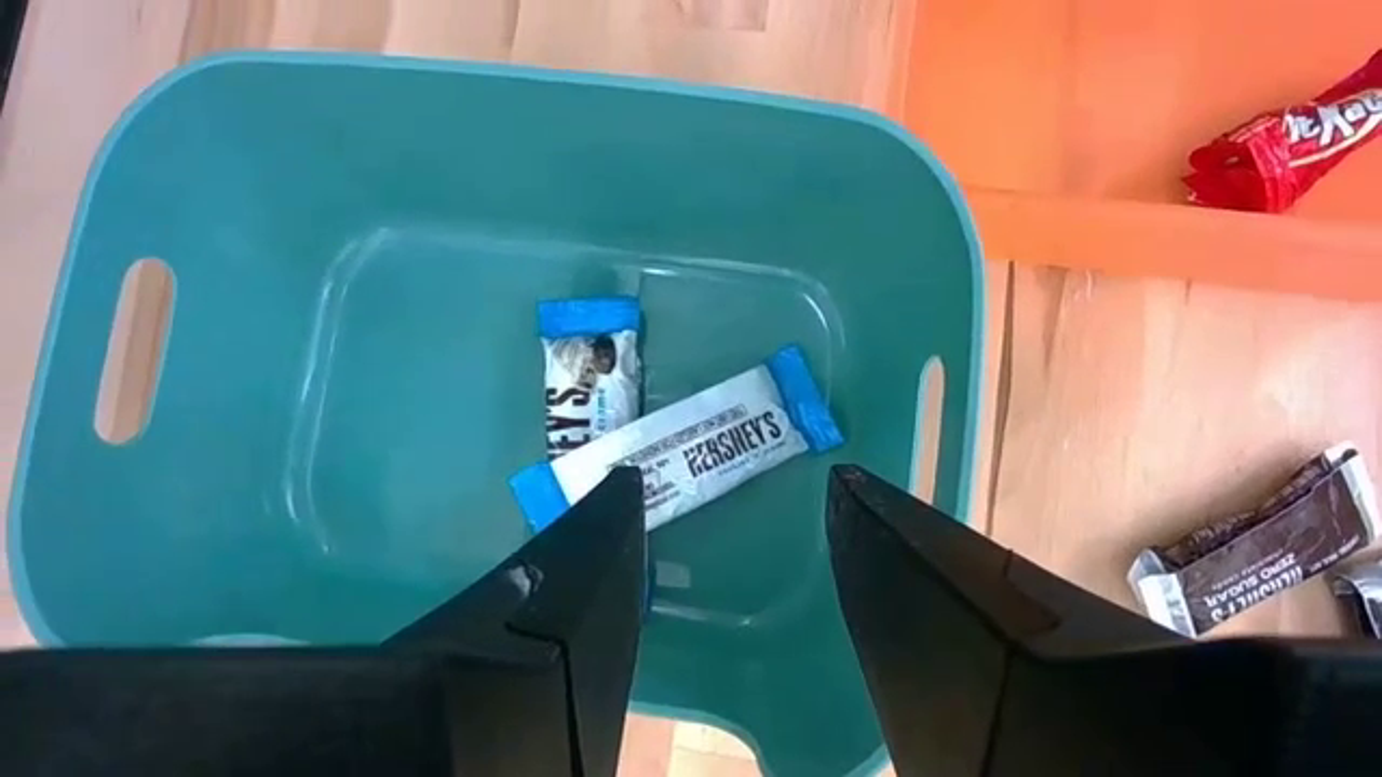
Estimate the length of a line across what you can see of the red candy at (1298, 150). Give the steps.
Actual size: about 2.3 cm
Edge pixels: (1277, 110), (1315, 180)
Size in the image = sqrt((1315 - 1277)^2 + (180 - 110)^2) = 80 px
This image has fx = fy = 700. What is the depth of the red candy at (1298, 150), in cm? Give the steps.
Distance = focal length * actual size / size in the image = 700 * 2.3 / 80 = 20.1 cm
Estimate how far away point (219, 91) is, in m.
0.167
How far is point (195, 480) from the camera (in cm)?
19.2
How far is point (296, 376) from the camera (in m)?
0.226
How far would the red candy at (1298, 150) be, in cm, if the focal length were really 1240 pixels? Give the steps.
Distance = focal length * actual size / size in the image = 1240 * 2.3 / 80 = 35.6 cm
